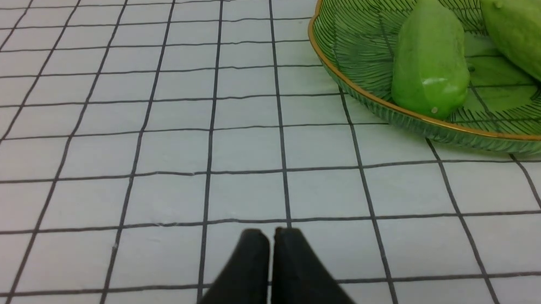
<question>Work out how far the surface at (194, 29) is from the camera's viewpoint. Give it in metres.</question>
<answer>0.438</answer>
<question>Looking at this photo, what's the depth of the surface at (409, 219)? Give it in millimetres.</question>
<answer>278</answer>
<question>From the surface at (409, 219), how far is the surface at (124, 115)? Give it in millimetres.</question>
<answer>204</answer>
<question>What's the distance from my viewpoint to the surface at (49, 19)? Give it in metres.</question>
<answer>0.451</answer>
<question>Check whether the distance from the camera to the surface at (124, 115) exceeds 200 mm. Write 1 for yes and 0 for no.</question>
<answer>1</answer>
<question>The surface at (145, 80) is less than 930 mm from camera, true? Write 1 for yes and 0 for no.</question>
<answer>1</answer>
